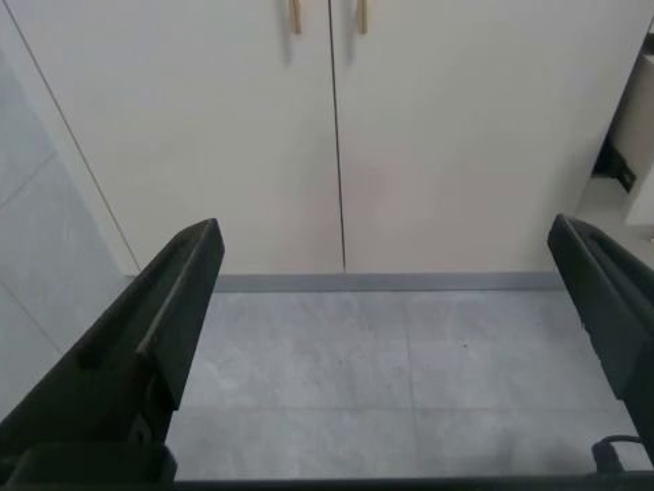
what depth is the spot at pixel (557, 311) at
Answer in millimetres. Its depth is about 905 mm.
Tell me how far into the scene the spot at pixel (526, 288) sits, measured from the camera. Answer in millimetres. That's 956 mm.
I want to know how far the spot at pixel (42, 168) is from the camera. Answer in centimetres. Approximately 68.4 cm.
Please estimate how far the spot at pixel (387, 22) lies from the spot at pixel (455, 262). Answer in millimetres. They're about 464 mm apart.
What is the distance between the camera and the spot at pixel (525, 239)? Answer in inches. Roughly 31.6 in.
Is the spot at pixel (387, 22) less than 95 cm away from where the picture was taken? Yes.
